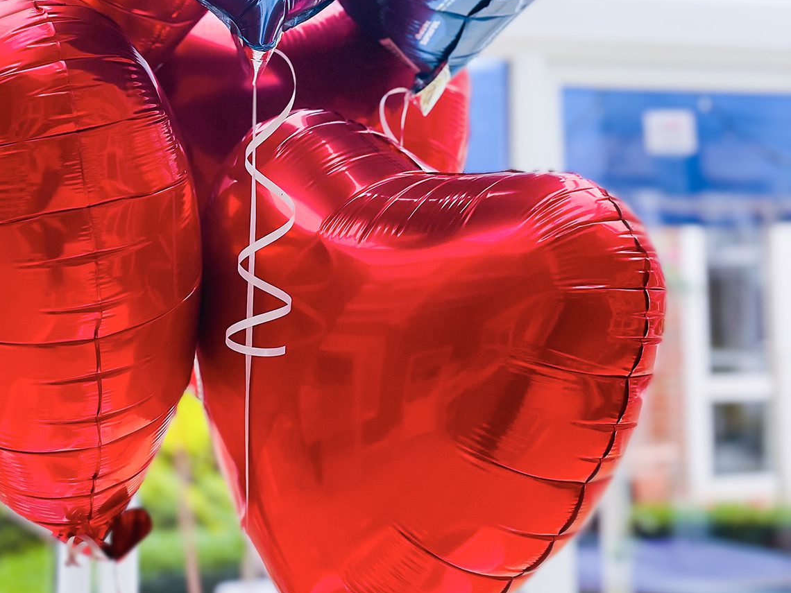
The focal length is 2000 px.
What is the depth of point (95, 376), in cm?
137.8
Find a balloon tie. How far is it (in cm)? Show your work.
Location: (252, 252)
Endpoints: (244, 523), (277, 48)
Size in the image = √((277 − 244)² + (523 − 48)²) = 476 px
True size ≈ 33.6 cm
Distance = focal length × true size ÷ size in the image = 2000 × 33.6 ÷ 476 = 141.2 cm
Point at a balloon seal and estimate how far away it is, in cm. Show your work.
Location: (112, 537)
Endpoints: (68, 556), (150, 520)
Size in the image = √((150 − 68)² + (556 − 520)²) = 90 px
True size ≈ 7.5 cm
Distance = focal length × true size ÷ size in the image = 2000 × 7.5 ÷ 90 = 166.7 cm
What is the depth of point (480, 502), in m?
1.307
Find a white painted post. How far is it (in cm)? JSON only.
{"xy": [559, 573], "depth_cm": 332.7}
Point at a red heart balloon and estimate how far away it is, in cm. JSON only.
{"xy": [420, 377], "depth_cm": 131.9}
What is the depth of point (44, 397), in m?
1.376
